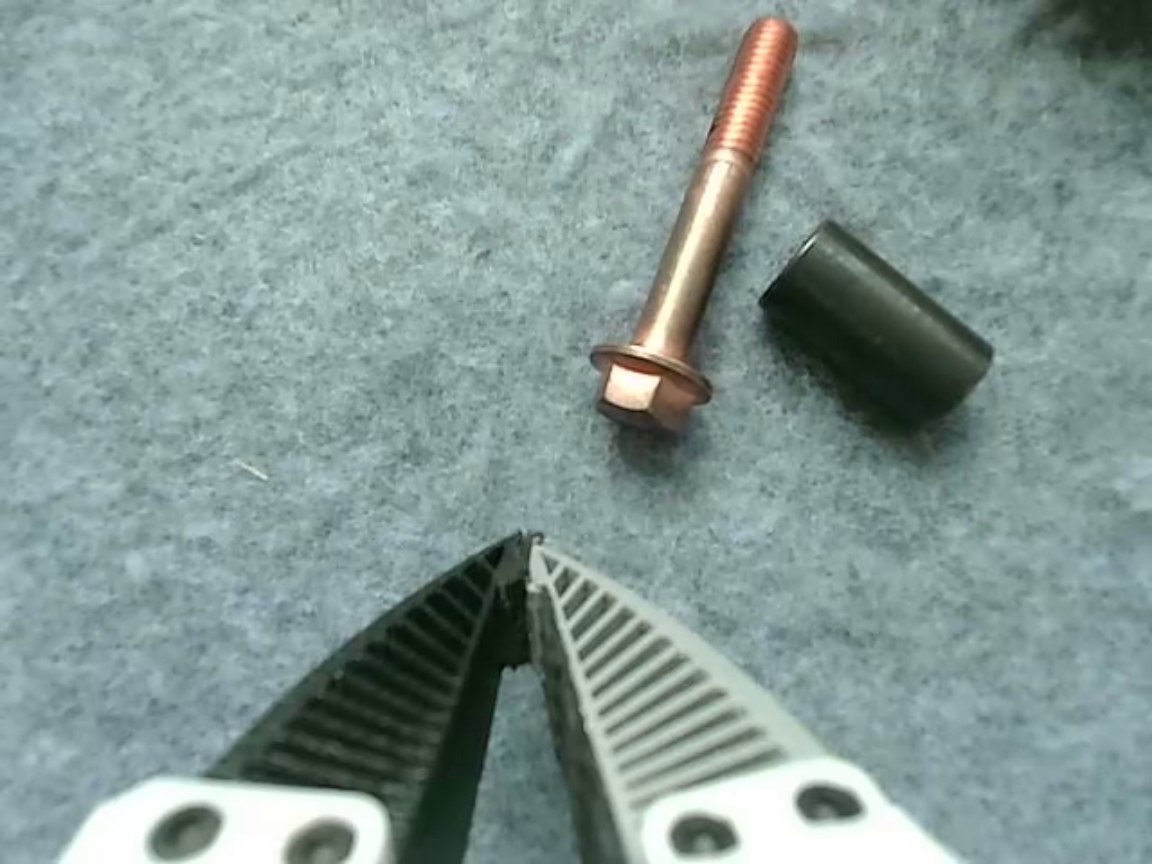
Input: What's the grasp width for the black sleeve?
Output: Somewhere near 0.018 m.
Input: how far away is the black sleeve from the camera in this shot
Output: 0.127 m from the camera.
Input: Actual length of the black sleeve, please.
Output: 0.034 m.
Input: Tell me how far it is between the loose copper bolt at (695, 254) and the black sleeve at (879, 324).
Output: Just about 0.031 m.
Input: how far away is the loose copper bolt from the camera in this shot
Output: I'd estimate 0.134 m.
